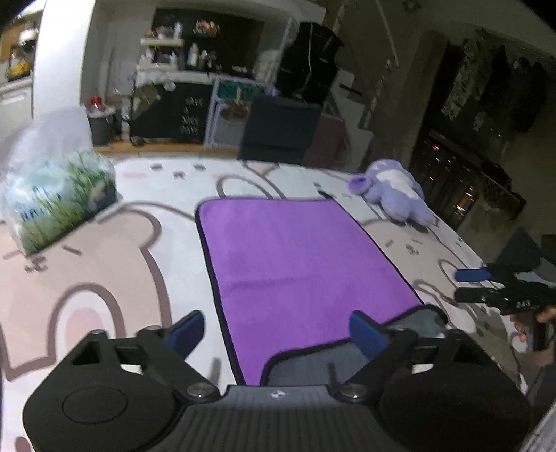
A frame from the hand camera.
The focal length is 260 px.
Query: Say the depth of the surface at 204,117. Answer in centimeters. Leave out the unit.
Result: 178.6
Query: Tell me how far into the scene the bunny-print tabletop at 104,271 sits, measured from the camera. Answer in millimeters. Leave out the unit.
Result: 248
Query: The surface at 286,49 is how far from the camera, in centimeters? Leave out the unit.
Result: 148.6
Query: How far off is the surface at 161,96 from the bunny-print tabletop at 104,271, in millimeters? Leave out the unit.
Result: 1887
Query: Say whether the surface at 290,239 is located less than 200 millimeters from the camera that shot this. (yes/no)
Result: no
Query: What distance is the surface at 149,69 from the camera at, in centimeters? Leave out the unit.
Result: 136.2
